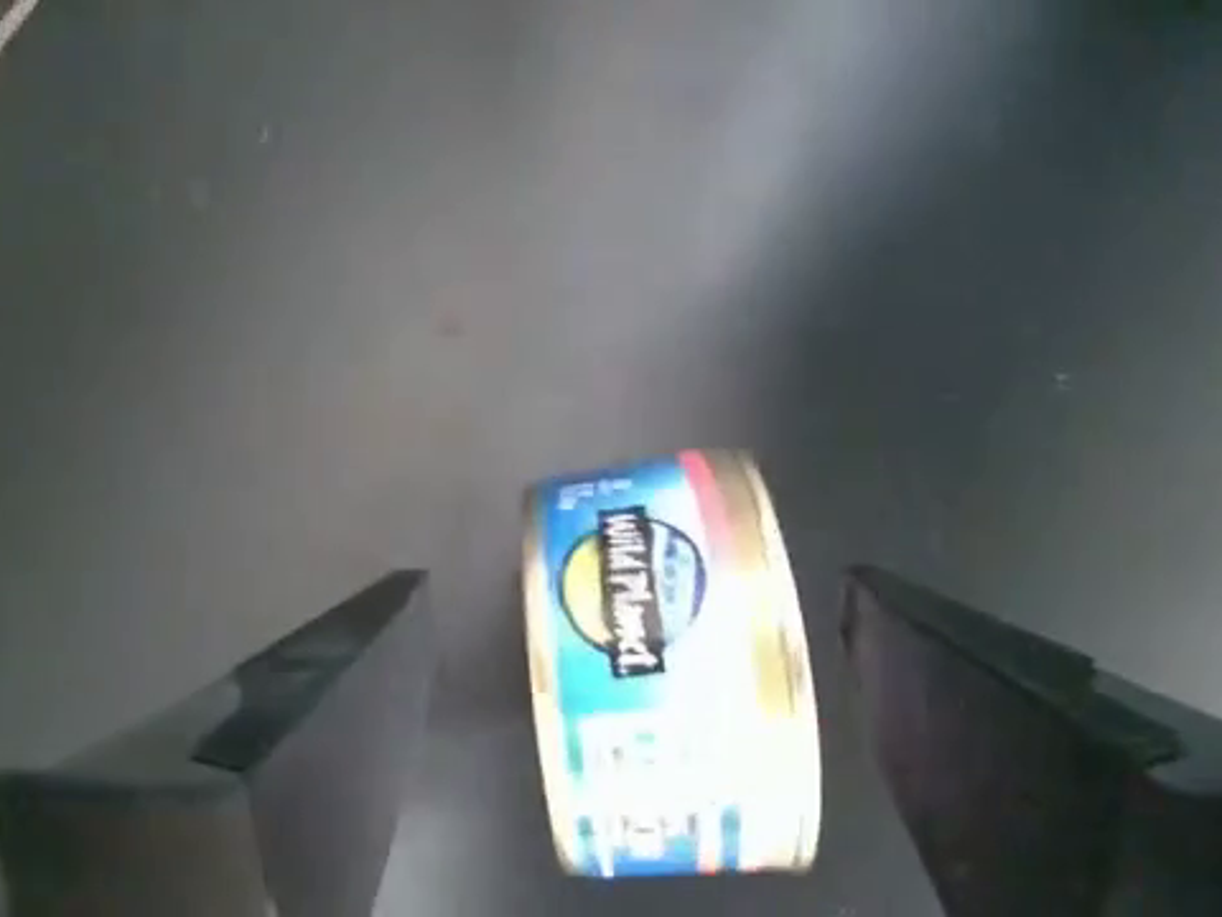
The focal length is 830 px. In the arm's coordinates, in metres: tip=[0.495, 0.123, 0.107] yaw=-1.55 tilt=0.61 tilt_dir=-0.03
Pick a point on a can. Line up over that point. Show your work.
Can: pixel (668, 648)
Spot straight below the gripper: (635, 610)
Offset right in the image ≈ 0.005 m
Offset up in the image ≈ -0.006 m
Image right, in the arm's axes = (cos(yaw), sin(yaw)) = (cos(-1.55), sin(-1.55)) = (0.021, -1.000)
Image up, in the arm's axes = (-sin(yaw), cos(yaw)) = (1.000, 0.021)
Move = offset right * image right + offset up * image up = 0.005 * (0.021, -1.000) + (-0.006) * (1.000, 0.021) = (-0.006, -0.005) m
New position = tip + move = (0.495, 0.123) + (-0.006, -0.005) = (0.489, 0.118) m
Distance to move = sqrt((-0.006)^2 + (-0.005)^2) = 0.008 m
Lined up to begin with (within 0.02 m)? 0.008 < 0.02, so yes
